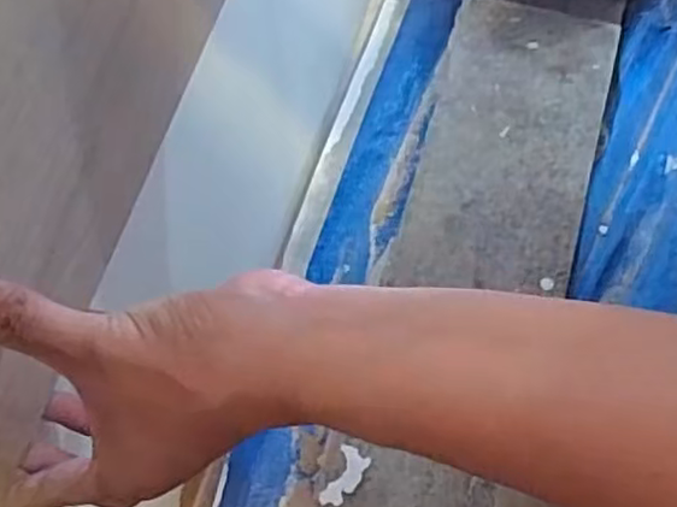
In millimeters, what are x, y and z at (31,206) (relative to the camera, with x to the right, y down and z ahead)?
(-123, -19, 320)

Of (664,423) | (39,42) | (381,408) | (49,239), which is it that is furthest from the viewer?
(49,239)

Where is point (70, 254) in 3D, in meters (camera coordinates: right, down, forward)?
(-0.119, 0.001, 0.352)

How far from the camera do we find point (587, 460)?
24.5 centimetres

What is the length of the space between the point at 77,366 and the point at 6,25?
0.119 m

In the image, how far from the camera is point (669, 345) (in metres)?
0.259

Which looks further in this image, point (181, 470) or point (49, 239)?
point (49, 239)

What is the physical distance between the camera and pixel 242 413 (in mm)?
278

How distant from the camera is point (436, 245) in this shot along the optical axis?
0.682m

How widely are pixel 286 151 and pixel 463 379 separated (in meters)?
0.539

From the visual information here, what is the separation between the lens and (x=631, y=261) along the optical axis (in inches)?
27.31

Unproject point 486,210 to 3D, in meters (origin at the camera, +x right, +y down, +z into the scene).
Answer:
(0.130, -0.038, 0.691)

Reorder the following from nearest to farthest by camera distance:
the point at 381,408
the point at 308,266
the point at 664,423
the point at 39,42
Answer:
the point at 664,423 → the point at 381,408 → the point at 39,42 → the point at 308,266

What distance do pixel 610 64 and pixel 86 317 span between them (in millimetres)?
604

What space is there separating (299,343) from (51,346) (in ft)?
0.286

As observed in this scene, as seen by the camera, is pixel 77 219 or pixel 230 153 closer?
pixel 77 219

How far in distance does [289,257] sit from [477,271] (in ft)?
0.541

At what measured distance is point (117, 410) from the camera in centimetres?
28.0

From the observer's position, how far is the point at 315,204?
73.3 centimetres

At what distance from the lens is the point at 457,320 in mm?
278

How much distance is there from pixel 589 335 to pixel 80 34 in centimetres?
22.7

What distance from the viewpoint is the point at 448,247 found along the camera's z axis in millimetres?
681
